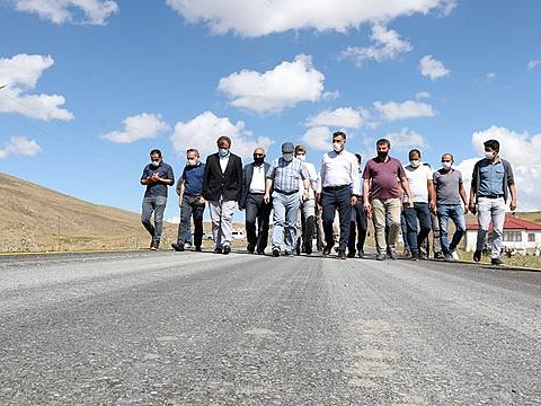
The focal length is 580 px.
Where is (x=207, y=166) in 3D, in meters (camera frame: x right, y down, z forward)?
(-1.30, -0.76, 12.05)

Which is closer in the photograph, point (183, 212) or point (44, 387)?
point (44, 387)

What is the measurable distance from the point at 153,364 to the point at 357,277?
3741mm

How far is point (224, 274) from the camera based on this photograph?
5528 millimetres

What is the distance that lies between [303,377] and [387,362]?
37 centimetres

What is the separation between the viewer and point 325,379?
68.8 inches

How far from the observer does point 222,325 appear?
267cm

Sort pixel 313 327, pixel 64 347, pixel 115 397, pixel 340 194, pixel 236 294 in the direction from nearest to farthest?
pixel 115 397, pixel 64 347, pixel 313 327, pixel 236 294, pixel 340 194

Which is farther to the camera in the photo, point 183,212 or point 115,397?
point 183,212

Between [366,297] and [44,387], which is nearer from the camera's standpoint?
[44,387]

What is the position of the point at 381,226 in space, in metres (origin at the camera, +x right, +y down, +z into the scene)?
(2.15, 0.45, 11.15)

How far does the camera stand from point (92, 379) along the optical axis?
1716mm

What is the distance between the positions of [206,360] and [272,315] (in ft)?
3.40

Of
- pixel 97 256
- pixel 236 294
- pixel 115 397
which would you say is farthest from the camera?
pixel 97 256

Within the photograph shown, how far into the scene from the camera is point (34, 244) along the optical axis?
17.5 m

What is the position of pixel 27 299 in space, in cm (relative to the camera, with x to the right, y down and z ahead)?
(-148, 59, 358)

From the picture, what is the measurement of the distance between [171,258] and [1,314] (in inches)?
218

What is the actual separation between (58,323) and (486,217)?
9518 mm

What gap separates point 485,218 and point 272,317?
8.82 metres

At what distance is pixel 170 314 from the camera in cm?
299

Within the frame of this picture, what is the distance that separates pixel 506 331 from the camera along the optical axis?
2.68 meters

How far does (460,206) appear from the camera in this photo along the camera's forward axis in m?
12.3

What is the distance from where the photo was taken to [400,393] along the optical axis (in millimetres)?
1618
